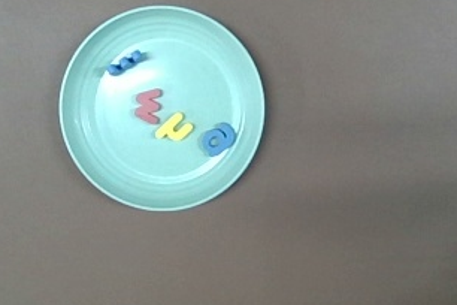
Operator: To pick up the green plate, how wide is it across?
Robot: ~199 millimeters
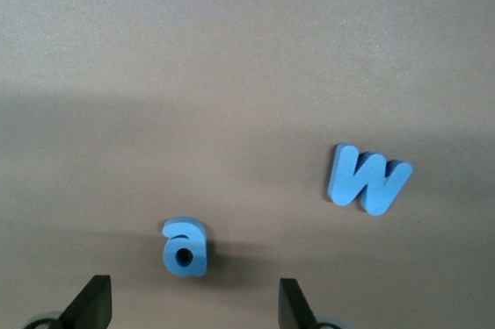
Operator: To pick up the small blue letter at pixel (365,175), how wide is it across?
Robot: ~36 millimeters
